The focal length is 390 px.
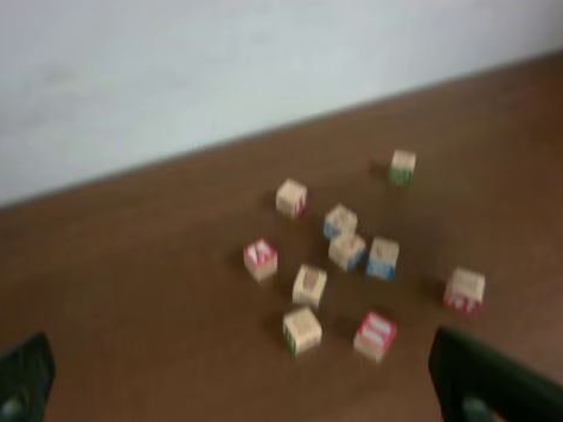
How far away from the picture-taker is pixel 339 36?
591mm

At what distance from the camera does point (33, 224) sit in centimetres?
52.0

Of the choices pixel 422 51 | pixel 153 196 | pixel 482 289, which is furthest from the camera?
pixel 422 51

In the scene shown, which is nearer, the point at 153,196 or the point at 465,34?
the point at 153,196

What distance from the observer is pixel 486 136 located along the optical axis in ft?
2.140

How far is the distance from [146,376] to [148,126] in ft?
1.156

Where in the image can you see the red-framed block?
(373, 337)

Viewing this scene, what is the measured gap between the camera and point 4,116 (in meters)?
0.463

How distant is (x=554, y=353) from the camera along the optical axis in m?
0.423

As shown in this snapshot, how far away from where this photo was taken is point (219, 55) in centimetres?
53.2

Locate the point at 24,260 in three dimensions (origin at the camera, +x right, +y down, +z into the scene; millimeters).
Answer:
(-344, 66, 481)

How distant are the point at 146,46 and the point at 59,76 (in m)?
0.115

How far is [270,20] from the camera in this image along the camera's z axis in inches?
20.77

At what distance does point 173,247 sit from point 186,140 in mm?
195

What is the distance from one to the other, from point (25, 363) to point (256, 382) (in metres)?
0.348

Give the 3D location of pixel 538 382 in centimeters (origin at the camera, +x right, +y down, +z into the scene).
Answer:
(4.5, 3.0, 7.1)

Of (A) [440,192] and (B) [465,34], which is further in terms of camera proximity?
(B) [465,34]

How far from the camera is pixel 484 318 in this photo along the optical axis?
0.446m
